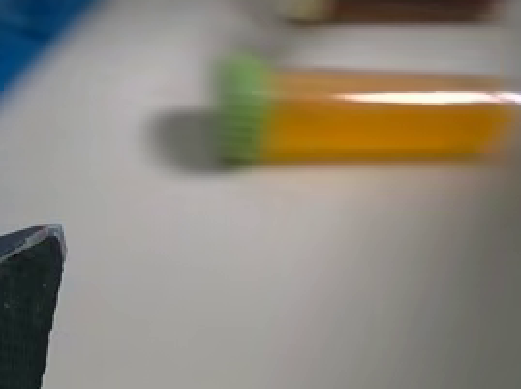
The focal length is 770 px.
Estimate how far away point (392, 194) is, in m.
0.255
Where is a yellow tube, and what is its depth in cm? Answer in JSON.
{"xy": [283, 115], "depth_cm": 24.2}
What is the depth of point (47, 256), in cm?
9.4
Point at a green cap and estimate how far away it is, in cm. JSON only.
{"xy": [241, 72], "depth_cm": 24.1}
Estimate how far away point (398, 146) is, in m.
0.262
